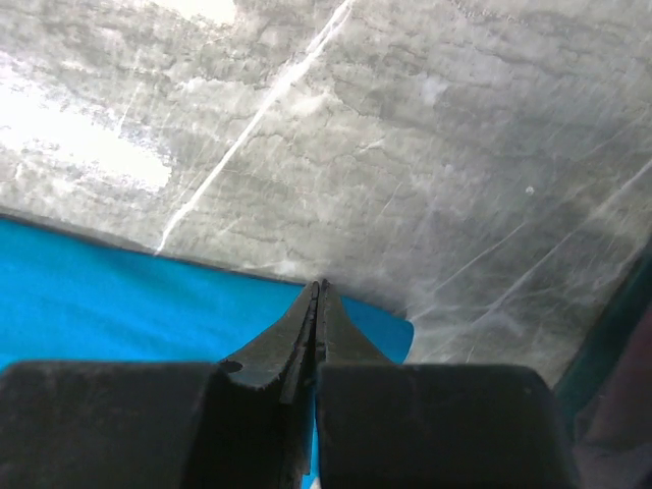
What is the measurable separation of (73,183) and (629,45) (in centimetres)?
18.3

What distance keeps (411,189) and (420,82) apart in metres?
0.035

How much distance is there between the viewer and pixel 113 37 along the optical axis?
11.6 centimetres

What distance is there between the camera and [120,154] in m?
0.131

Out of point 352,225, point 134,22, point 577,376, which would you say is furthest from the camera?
point 577,376

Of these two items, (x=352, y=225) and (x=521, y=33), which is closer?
(x=521, y=33)

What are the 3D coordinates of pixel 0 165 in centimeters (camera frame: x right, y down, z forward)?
(-11.0, -2.5, 13.1)

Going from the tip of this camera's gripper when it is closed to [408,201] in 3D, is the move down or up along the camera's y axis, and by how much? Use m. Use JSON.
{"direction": "up", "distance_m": 0.033}

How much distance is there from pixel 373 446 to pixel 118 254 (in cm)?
14.3

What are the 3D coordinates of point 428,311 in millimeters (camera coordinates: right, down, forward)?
(38, 28, 163)

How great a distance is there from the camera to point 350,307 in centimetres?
15.7

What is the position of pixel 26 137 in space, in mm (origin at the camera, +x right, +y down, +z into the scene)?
(-99, -34, 127)

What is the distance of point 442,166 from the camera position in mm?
136

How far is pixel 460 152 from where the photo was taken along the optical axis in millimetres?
134

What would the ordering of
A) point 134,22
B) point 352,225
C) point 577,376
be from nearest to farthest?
point 134,22
point 352,225
point 577,376

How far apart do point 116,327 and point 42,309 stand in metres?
0.028

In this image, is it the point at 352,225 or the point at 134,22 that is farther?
the point at 352,225

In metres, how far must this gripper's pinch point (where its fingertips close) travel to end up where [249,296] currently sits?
0.028

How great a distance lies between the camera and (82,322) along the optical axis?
0.160 m

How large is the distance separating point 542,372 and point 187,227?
165 millimetres

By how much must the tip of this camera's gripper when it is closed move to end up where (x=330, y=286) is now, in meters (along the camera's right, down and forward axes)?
(0.004, -0.003, -0.011)

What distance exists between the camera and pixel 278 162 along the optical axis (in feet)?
0.439

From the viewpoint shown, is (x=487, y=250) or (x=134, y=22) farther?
(x=487, y=250)

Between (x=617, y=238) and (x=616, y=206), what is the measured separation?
0.014m

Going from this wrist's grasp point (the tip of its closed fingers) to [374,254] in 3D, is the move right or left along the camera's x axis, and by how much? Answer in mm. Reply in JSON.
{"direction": "right", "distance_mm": 20}

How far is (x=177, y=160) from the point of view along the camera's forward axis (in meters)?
0.132

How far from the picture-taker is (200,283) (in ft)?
0.500
